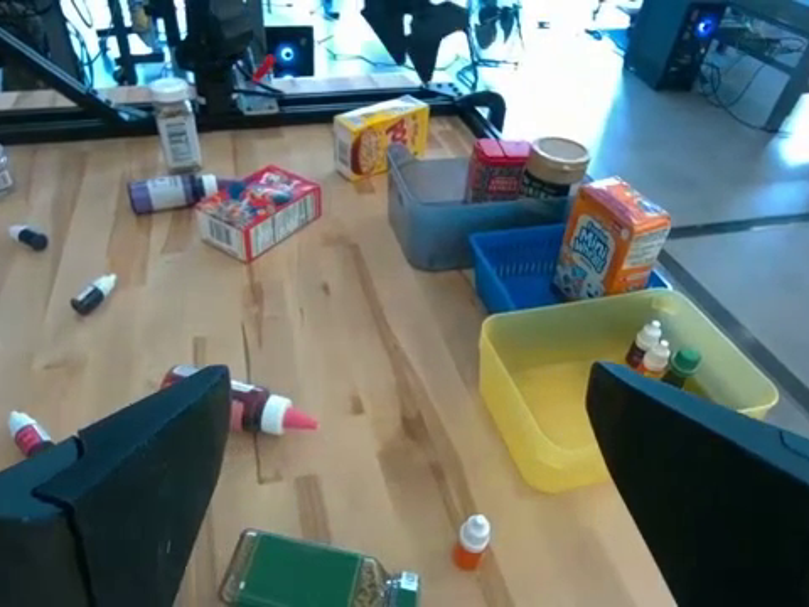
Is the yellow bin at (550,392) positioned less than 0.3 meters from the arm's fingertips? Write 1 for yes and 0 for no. 0
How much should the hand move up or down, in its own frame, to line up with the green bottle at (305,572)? 0.187 meters down
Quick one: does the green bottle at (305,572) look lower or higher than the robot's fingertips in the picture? lower
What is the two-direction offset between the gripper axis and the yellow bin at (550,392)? 0.138 meters right, 0.174 meters down
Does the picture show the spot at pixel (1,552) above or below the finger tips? below
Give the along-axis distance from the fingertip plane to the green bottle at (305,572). 0.129 meters
